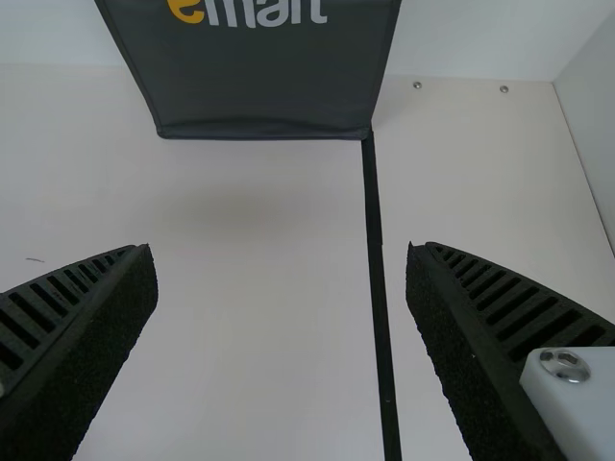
1. distance from camera to point (x=362, y=36)?
(a) 2 inches
(b) 15 inches
(c) 7 inches
(d) 4 inches
b
2. what's the real distance point (x=148, y=263) to point (x=444, y=116)
(a) 22 inches
(b) 12 inches
a
3. Which is the more distant of point (x=436, y=263) and point (x=444, y=116)?
(a) point (x=444, y=116)
(b) point (x=436, y=263)
a
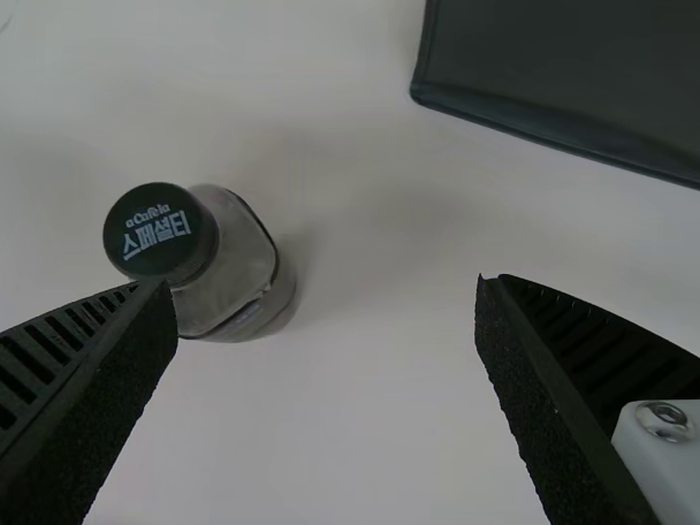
4. distance from camera to point (x=454, y=103)?
(a) 13 inches
(b) 60 inches
(c) 28 inches
a
5. what's the real distance point (x=131, y=318) to point (x=242, y=20)
(a) 7 inches
(b) 14 inches
b
6. Which is the more distant of point (x=131, y=318) and point (x=242, y=20)?
(a) point (x=131, y=318)
(b) point (x=242, y=20)
b
